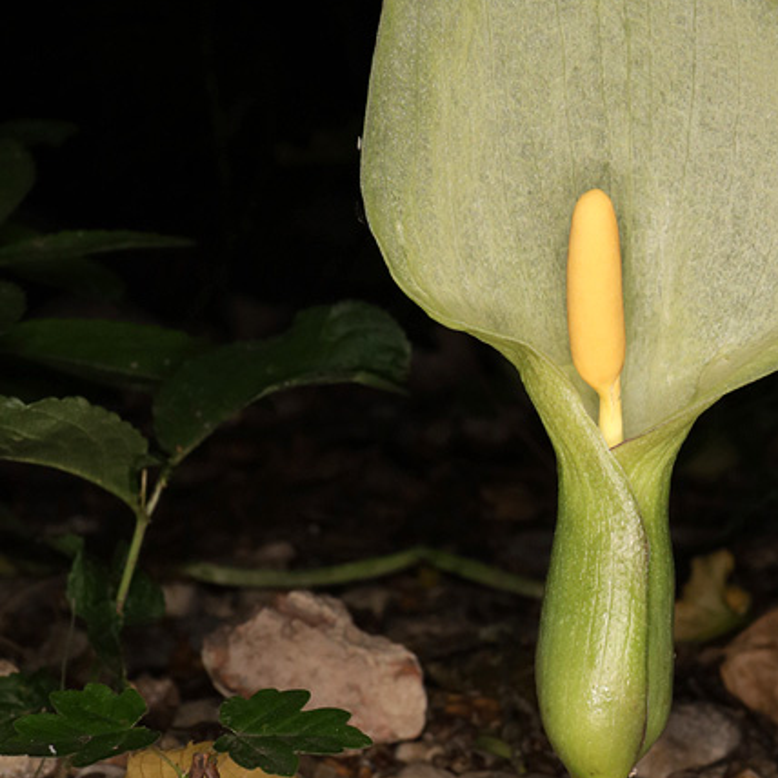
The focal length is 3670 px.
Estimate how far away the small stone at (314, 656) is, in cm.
68.9
